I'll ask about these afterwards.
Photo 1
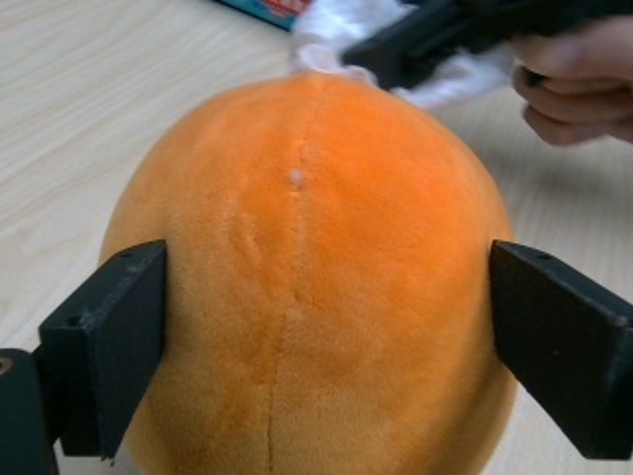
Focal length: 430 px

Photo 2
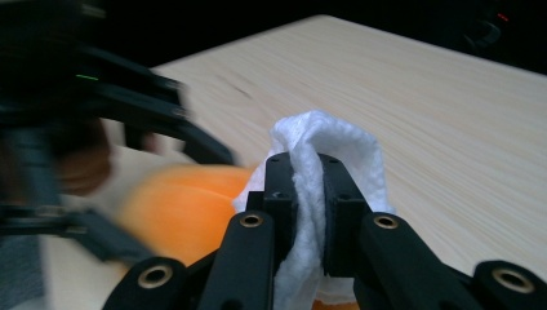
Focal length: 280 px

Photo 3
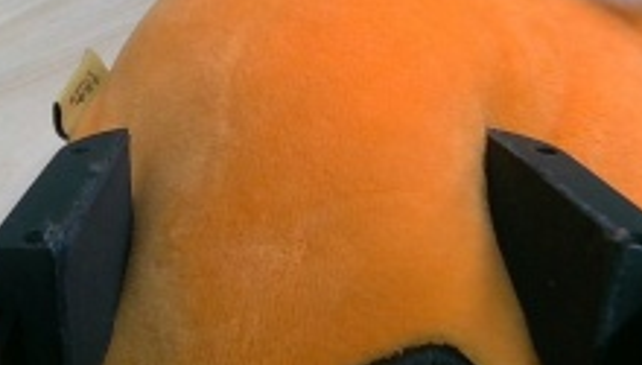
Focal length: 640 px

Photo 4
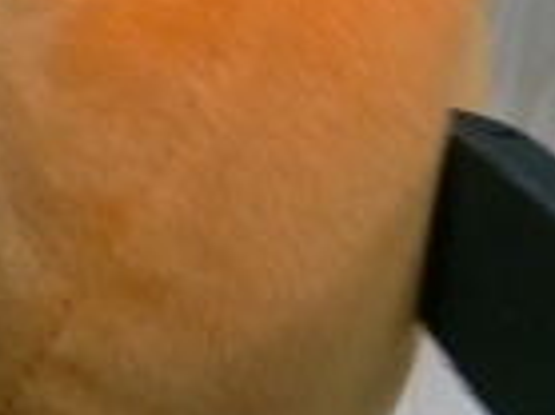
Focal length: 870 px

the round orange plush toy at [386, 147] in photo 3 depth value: 88 millimeters.
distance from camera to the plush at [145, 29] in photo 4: 74 millimeters.
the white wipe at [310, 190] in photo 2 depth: 88 millimeters.
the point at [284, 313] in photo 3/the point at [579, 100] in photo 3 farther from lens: The point at [579, 100] in photo 3.
